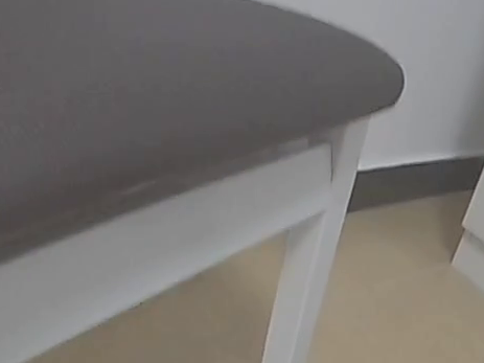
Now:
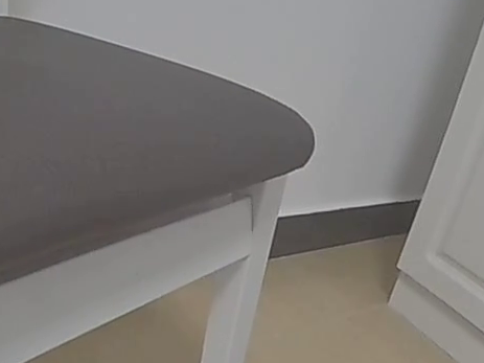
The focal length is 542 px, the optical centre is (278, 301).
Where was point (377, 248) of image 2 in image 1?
[440, 206]
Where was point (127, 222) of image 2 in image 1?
[201, 167]
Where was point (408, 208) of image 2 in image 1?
[474, 164]
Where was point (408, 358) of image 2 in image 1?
[473, 321]
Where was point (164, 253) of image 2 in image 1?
[237, 206]
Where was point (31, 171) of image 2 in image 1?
[89, 105]
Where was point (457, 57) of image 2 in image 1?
out of view
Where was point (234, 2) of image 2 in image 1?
out of view
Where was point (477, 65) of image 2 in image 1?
out of view
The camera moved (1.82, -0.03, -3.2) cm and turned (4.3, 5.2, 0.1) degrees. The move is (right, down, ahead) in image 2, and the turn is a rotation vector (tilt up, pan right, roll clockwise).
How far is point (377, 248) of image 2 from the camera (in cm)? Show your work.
In image 1: (440, 206)
Lens distortion: small
Corrected for the turn = (440, 206) rotated by (-4.3, -5.2, -0.1) degrees = (386, 249)
Shift in x = 386 - 377 = 9 px, too small to triangulate
Depth by eye ~ 121.9 cm
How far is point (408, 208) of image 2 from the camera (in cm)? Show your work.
In image 1: (474, 164)
Lens distortion: too large to triangulate
Depth by eye ~ 125.5 cm
